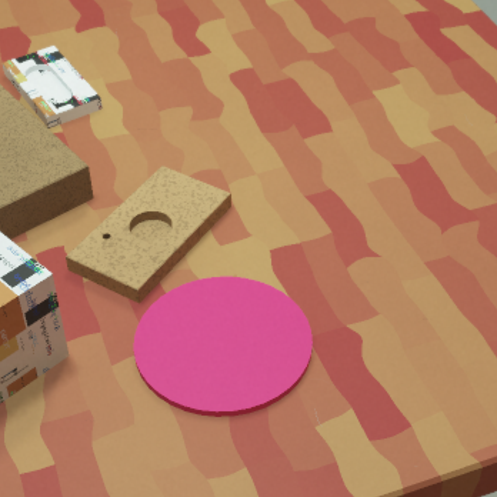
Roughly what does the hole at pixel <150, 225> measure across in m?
0.024 m
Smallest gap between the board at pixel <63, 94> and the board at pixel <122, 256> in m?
0.083 m
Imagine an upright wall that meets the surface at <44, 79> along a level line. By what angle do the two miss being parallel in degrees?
89°
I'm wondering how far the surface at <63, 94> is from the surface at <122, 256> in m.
0.165 m
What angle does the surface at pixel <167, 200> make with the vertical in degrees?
90°
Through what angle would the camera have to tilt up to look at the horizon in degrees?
44°
